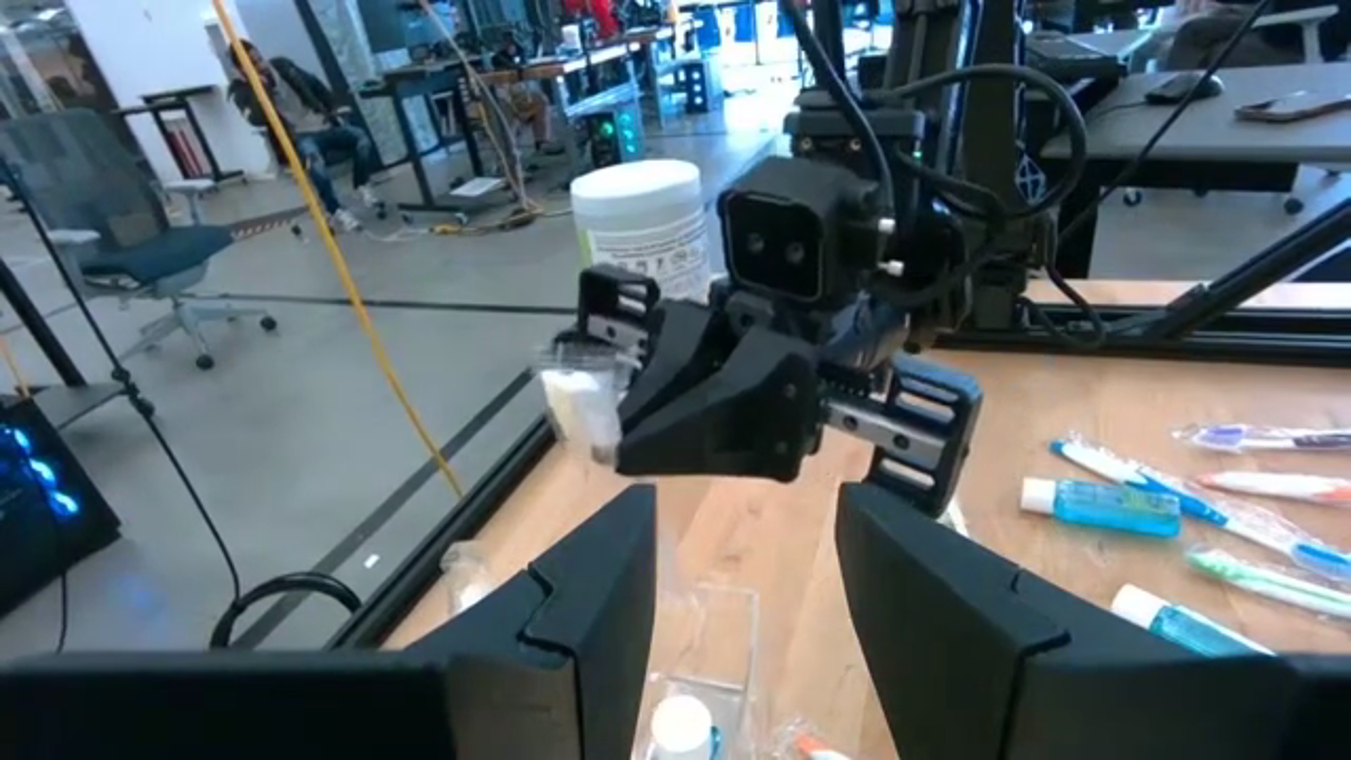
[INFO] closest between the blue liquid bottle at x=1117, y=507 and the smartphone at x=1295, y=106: the blue liquid bottle
